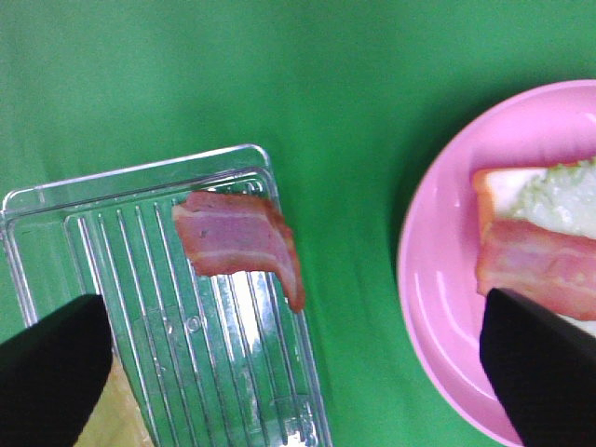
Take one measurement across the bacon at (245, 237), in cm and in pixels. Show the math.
True size ≈ 4.5 cm
Edge pixels: (233, 271), (261, 198)
Size in the image = √((261 − 233)² + (271 − 198)²) = 78 px
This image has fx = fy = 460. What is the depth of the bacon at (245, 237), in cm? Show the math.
Distance = focal length × true size ÷ size in the image = 460 × 4.5 ÷ 78 = 26.5 cm
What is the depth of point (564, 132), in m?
0.27
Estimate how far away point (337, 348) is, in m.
0.29
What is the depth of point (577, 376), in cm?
8.5
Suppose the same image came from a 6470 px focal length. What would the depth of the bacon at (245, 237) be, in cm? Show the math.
Distance = focal length × true size ÷ size in the image = 6470 × 4.5 ÷ 78 = 373.3 cm
